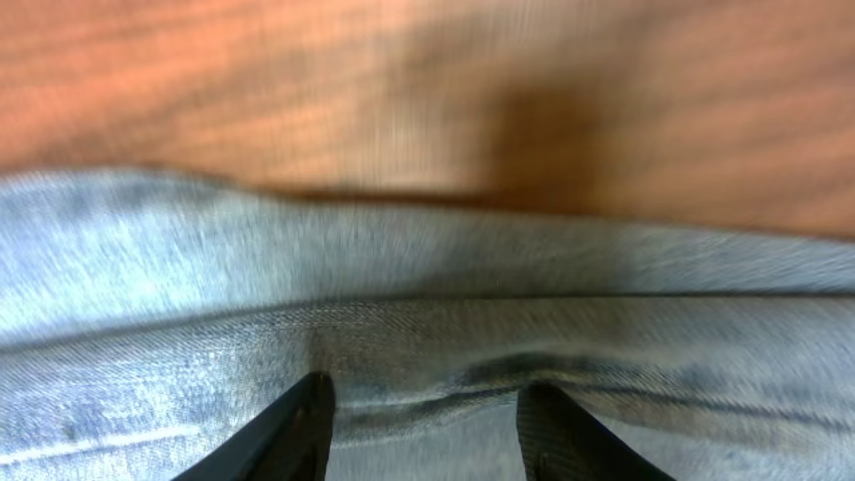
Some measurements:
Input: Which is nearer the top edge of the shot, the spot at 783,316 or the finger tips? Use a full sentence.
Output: The spot at 783,316 is nearer the top of the shot than the finger tips.
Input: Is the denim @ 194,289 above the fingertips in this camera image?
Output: Yes.
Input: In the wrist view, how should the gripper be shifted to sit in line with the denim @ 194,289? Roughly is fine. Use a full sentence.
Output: Depth aside, aligning with the denim @ 194,289 needs a move of 5 cm to the left and 2 cm up.
